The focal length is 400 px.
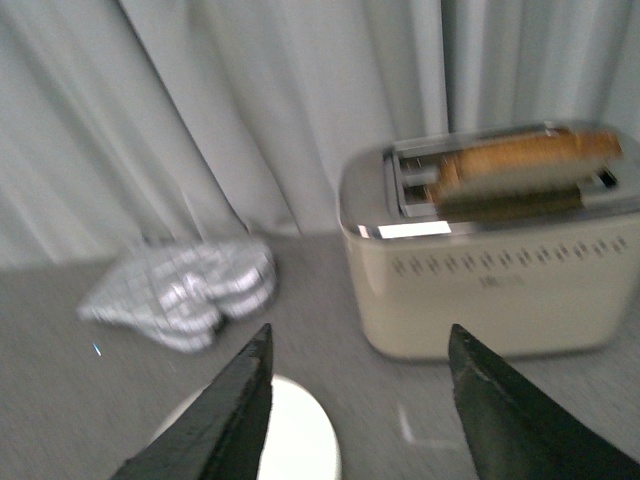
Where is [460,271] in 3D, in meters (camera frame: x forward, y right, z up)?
(0.307, 0.108, -0.021)

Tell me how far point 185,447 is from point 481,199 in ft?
0.91

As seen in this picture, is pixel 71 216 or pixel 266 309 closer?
pixel 266 309

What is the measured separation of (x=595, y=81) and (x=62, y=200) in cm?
74.1

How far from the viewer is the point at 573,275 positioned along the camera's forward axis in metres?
0.30

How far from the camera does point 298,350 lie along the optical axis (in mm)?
457

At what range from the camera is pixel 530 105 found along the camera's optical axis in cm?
51.8

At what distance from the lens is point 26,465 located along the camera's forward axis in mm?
416

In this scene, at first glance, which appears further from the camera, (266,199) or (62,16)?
(266,199)

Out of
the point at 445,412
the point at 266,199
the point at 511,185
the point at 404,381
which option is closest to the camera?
the point at 511,185

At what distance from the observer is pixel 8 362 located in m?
0.54

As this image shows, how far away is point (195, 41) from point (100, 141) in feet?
0.67

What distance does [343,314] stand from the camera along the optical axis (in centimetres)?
48.4

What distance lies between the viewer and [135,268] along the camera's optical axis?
58.3 centimetres

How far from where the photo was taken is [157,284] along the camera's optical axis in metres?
0.54

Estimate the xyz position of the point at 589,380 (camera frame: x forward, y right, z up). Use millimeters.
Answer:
(360, 246, -124)

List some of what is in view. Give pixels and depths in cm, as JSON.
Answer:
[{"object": "tan bread slice", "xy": [520, 161], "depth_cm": 25.0}, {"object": "toaster", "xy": [490, 285], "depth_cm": 31.5}]

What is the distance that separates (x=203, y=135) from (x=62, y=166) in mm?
227
